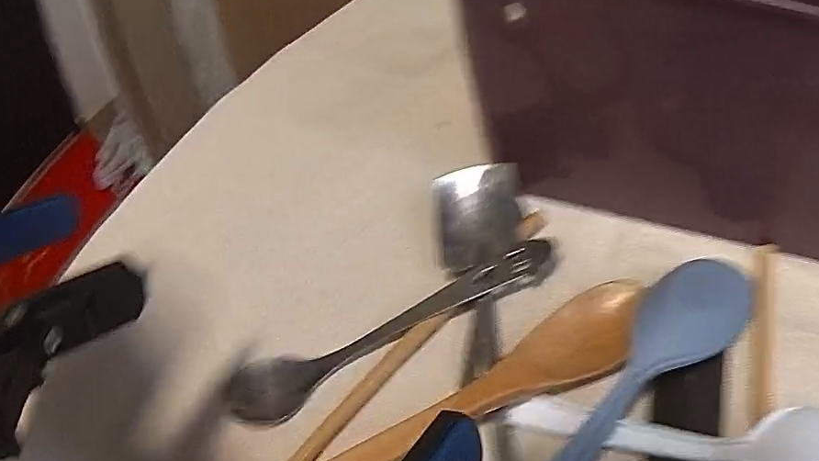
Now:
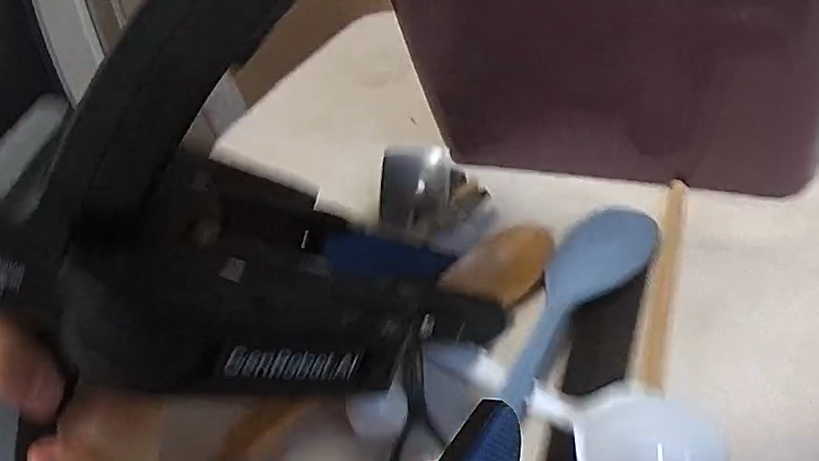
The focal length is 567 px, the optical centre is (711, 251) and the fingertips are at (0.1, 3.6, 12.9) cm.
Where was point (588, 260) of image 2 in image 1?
[679, 320]
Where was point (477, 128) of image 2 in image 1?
[540, 154]
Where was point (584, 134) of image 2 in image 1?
[664, 178]
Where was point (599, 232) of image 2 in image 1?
[690, 288]
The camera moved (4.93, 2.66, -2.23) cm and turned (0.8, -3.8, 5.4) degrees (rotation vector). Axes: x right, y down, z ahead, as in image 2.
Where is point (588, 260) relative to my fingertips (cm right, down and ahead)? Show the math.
Same point in image 1: (679, 320)
Lens distortion: small
With the camera's turn undone = (679, 320) rotated by (-0.8, 3.8, -5.4) degrees = (724, 329)
Shift in x = 724 − 588 = 136 px
Pixels from centre = 724 − 711 = 13 px
Depth = (focal length × move right − pixels from centre × move ahead) / shift = (567 × 4.93 − 13 × (-2.23)) / 136 = (2795.31 − (-28.99)) / 136 = 2824.3 / 136 = 20.8 cm
Right of the camera = (x − centre x) × depth / focal length = (588 − 711) × 20.8 / 567 = -4.5 cm
Down from the camera = (y − centre y) × depth / focal length = (260 − 251) × 20.8 / 567 = 0.3 cm
From the fingertips = (right, down, depth) − fingertips = (-4.5, 0.3, 20.8) − (0.1, 3.6, 12.9) = (-4.6, -3.3, 7.9) cm
Would the fingertips close on that exact spot? no
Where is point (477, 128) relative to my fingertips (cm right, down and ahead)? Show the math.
Same point in image 1: (540, 154)
Lens distortion: too large to triangulate
Depth ≈ 23.3 cm
Right of the camera ≈ -10.4 cm
Down from the camera ≈ -5.5 cm
From the fingertips = (right, down, depth) − fingertips = (-10.4, -5.5, 23.3) − (0.1, 3.6, 12.9) = (-10.5, -9.1, 10.4) cm
Would the fingertips close on that exact spot? no
